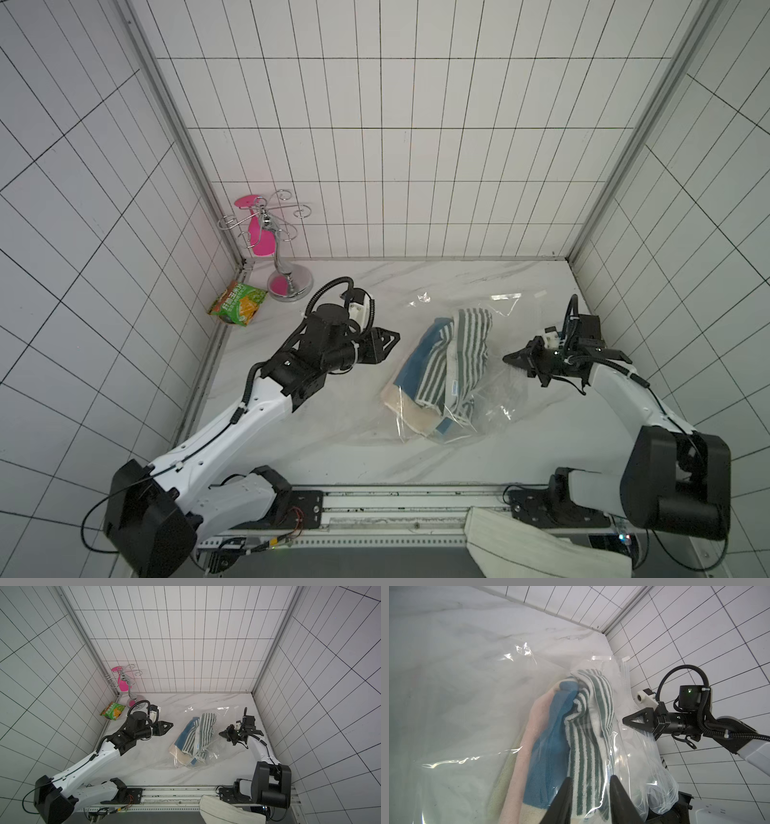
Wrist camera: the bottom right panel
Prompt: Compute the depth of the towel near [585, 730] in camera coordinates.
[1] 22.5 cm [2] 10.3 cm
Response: 1

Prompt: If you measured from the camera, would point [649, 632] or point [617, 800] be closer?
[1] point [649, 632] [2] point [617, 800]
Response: 2

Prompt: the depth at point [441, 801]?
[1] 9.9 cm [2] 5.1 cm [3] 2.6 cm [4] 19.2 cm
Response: 4

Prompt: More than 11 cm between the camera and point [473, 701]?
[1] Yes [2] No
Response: 1

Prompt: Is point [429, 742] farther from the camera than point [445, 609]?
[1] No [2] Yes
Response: 1

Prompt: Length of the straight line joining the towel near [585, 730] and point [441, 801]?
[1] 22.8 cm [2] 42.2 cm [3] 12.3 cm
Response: 1

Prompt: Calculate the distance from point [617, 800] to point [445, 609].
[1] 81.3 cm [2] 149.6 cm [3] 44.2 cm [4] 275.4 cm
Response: 3

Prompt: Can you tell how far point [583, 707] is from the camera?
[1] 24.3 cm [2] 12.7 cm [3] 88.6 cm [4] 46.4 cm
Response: 1

